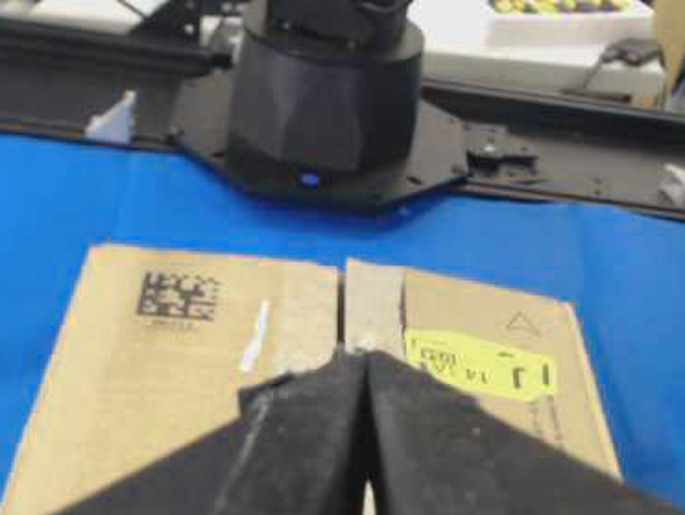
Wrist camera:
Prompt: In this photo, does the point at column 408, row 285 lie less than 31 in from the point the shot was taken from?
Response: yes

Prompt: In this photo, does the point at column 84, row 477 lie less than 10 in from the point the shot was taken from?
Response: no

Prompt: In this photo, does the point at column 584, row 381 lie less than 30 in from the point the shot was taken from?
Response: yes

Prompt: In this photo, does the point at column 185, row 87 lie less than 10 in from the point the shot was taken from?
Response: no

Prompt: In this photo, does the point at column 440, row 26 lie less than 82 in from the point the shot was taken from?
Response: yes

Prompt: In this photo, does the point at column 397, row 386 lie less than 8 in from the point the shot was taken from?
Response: yes

